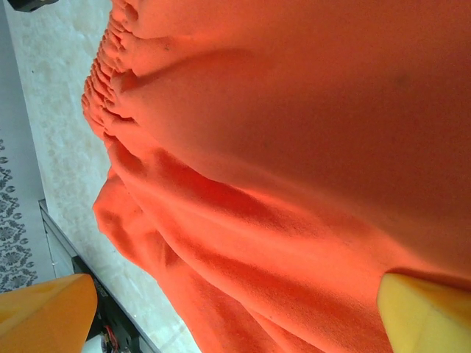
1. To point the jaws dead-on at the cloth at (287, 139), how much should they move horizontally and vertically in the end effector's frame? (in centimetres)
Right 1.7 cm / up 4.2 cm.
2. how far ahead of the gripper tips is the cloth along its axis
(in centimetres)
2.6 cm.
